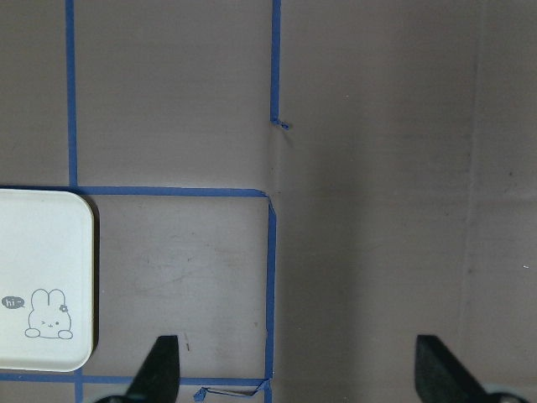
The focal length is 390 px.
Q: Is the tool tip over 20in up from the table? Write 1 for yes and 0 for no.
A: 0
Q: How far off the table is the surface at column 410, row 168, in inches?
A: 0.0
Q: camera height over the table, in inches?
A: 18.5
